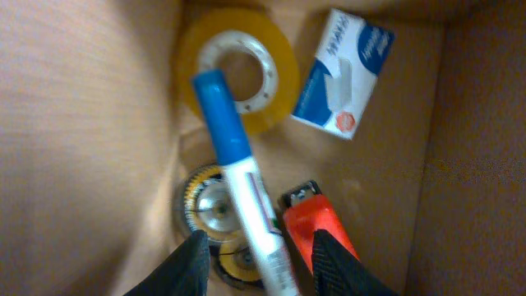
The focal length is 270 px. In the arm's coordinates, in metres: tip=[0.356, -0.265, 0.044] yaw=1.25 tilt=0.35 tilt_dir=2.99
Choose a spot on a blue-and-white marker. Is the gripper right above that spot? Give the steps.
Blue-and-white marker: at (251, 201)
Where the gripper would land: (264, 222)
Offset right in the picture ≈ -0.006 m
Offset up in the picture ≈ 0.009 m
Picture right, in the arm's axes = (cos(yaw), sin(yaw)) = (cos(1.25), sin(1.25)) = (0.315, 0.949)
Picture up, in the arm's axes = (-sin(yaw), cos(yaw)) = (-0.949, 0.315)
Move = offset right × picture right + offset up × picture up = -0.006 × (0.315, 0.949) + 0.009 × (-0.949, 0.315) = (-0.010, -0.003) m
New position = tip + move = (0.356, -0.265) + (-0.010, -0.003) = (0.346, -0.268) m
Distance to move = √((-0.010)² + (-0.003)²) = 0.010 m
Lined up (within 0.02 m)? 0.010 < 0.02, so yes
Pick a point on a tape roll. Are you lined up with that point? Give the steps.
Tape roll: at (231, 30)
Where the gripper would land: (264, 222)
Offset right in the picture ≈ -0.017 m
Offset up in the picture ≈ 0.084 m
Picture right, in the arm's axes = (cos(yaw), sin(yaw)) = (cos(1.25), sin(1.25)) = (0.315, 0.949)
Picture up, in the arm's axes = (-sin(yaw), cos(yaw)) = (-0.949, 0.315)
Move = offset right × picture right + offset up × picture up = -0.017 × (0.315, 0.949) + 0.084 × (-0.949, 0.315) = (-0.085, 0.010) m
New position = tip + move = (0.356, -0.265) + (-0.085, 0.010) = (0.271, -0.255) m
Distance to move = √((-0.085)² + 0.010²) = 0.086 m
Lined up (within 0.02 m)? 0.086 ≥ 0.02, so no
